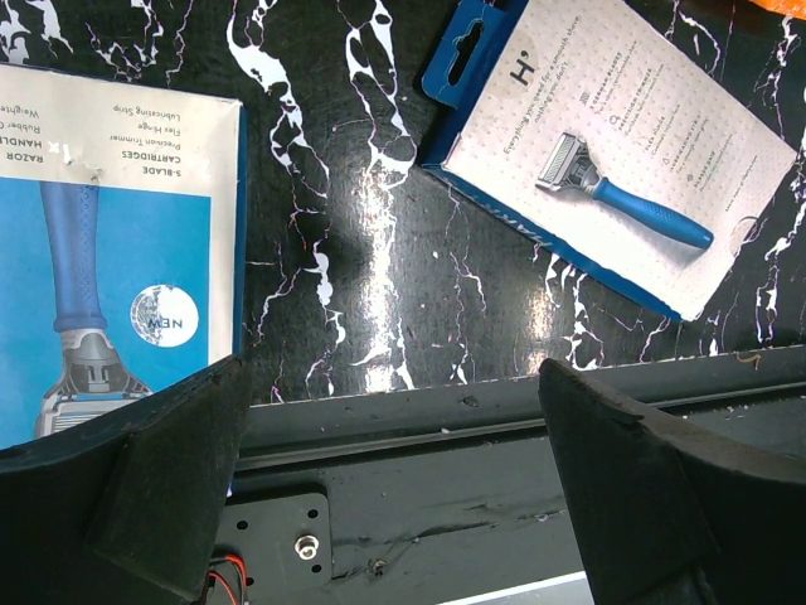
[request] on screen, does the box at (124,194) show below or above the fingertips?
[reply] Above
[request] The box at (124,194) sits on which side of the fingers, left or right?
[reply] Left
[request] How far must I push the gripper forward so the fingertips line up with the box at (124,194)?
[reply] 0.081 m
